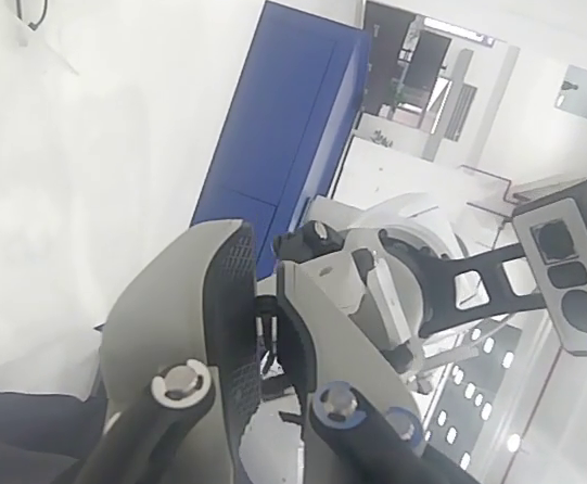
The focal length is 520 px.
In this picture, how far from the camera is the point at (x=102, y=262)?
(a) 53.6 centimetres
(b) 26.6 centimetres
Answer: a
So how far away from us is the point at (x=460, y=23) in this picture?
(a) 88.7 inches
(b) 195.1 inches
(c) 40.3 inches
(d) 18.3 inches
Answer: b
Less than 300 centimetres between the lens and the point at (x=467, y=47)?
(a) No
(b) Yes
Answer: a
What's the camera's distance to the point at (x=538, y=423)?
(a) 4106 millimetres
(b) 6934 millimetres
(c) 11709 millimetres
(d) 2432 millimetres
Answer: b
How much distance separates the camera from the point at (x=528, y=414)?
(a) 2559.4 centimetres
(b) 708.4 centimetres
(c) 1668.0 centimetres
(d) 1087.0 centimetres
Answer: b
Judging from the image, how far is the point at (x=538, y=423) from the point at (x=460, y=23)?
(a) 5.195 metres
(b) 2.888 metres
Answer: a
